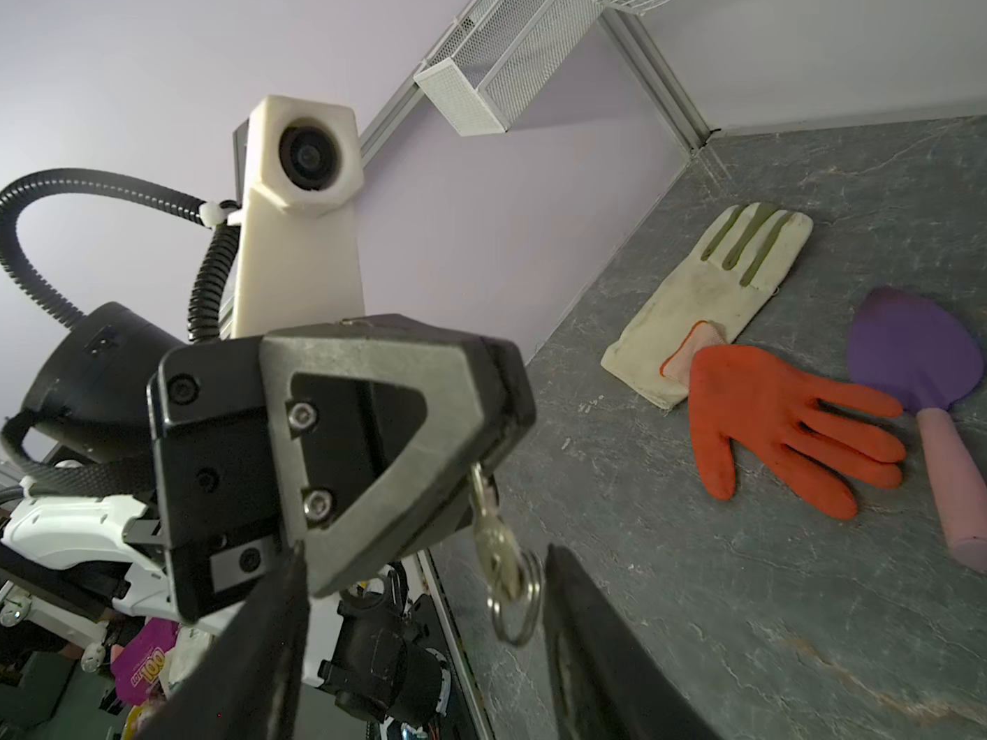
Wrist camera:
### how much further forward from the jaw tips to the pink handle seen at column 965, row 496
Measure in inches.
5.3 inches.

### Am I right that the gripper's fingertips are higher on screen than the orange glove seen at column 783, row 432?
No.

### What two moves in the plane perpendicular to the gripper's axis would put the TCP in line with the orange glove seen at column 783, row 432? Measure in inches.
11.6 inches to the right; 6.7 inches down.

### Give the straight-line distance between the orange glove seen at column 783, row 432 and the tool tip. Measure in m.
0.414 meters.

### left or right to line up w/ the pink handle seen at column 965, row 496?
Right.

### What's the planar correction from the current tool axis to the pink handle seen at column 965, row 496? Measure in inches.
12.7 inches to the right; 5.2 inches down.

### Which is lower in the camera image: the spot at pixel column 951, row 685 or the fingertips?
The spot at pixel column 951, row 685.

